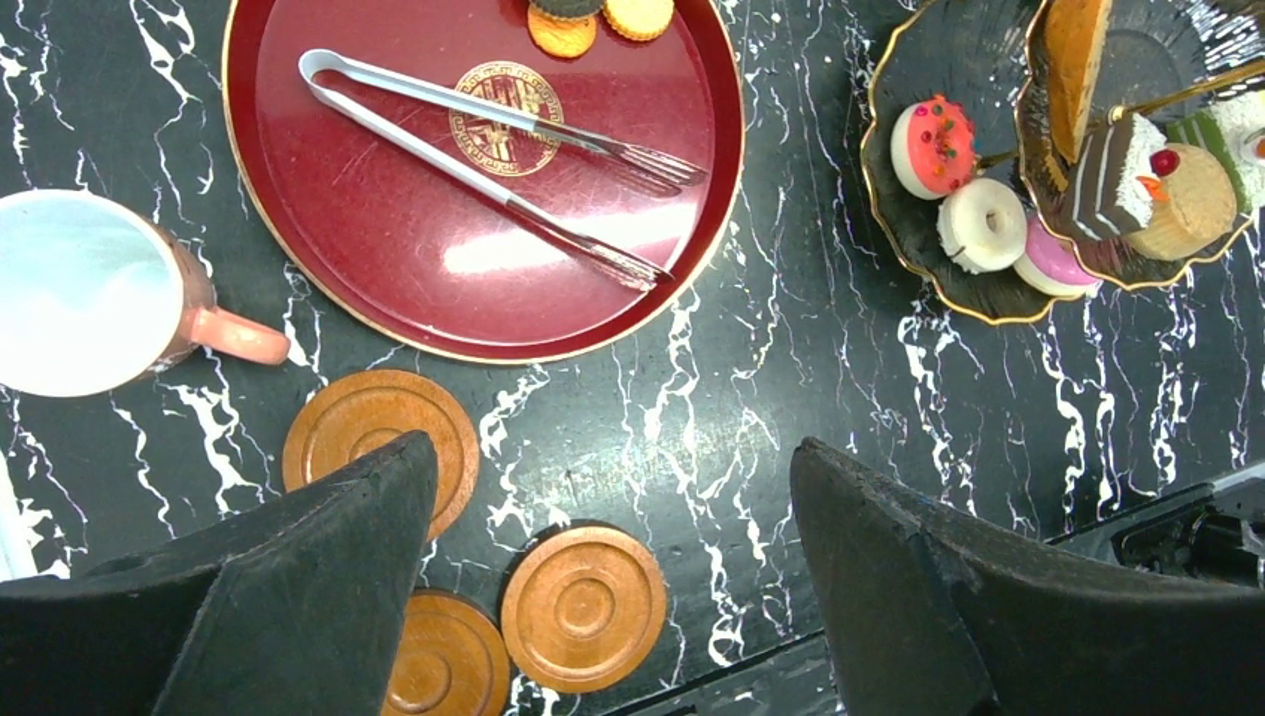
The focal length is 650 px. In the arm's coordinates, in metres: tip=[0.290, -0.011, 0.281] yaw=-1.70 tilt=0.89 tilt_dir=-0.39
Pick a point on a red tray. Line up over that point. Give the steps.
Red tray: at (406, 246)
Where the gripper would land: (483, 381)
Offset right in the image ≈ -0.046 m
Offset up in the image ≈ 0.081 m
Image right, in the arm's axes = (cos(yaw), sin(yaw)) = (cos(-1.70), sin(-1.70)) = (-0.129, -0.992)
Image up, in the arm's axes = (-sin(yaw), cos(yaw)) = (0.992, -0.129)
Move = offset right × image right + offset up × image up = -0.046 × (-0.129, -0.992) + 0.081 × (0.992, -0.129) = (0.086, 0.035) m
Goal = tip + move = (0.290, -0.011) + (0.086, 0.035) = (0.376, 0.024) m
Distance to move = √(0.086² + 0.035²) = 0.093 m
Lined up to begin with (within 0.02 m)? 0.093 ≥ 0.02, so no
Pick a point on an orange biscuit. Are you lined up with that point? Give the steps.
Orange biscuit: at (564, 38)
Where the gripper would land: (483, 381)
Offset right in the image ≈ 0.047 m
Offset up in the image ≈ 0.215 m
Image right, in the arm's axes = (cos(yaw), sin(yaw)) = (cos(-1.70), sin(-1.70)) = (-0.129, -0.992)
Image up, in the arm's axes = (-sin(yaw), cos(yaw)) = (0.992, -0.129)
Move = offset right × image right + offset up × image up = 0.047 × (-0.129, -0.992) + 0.215 × (0.992, -0.129) = (0.207, -0.074) m
Goal = tip + move = (0.290, -0.011) + (0.207, -0.074) = (0.497, -0.085) m
Distance to move = √(0.207² + (-0.074)²) = 0.220 m
Lined up (within 0.02 m)? 0.220 ≥ 0.02, so no
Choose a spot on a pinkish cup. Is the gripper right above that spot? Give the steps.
Pinkish cup: at (112, 312)
Where the gripper would land: (483, 381)
Offset right in the image ≈ -0.194 m
Offset up in the image ≈ 0.038 m
Image right, in the arm's axes = (cos(yaw), sin(yaw)) = (cos(-1.70), sin(-1.70)) = (-0.129, -0.992)
Image up, in the arm's axes = (-sin(yaw), cos(yaw)) = (0.992, -0.129)
Move = offset right × image right + offset up × image up = -0.194 × (-0.129, -0.992) + 0.038 × (0.992, -0.129) = (0.063, 0.188) m
Goal = tip + move = (0.290, -0.011) + (0.063, 0.188) = (0.353, 0.177) m
Distance to move = √(0.063² + 0.188²) = 0.198 m
Lined up (within 0.02 m)? 0.198 ≥ 0.02, so no
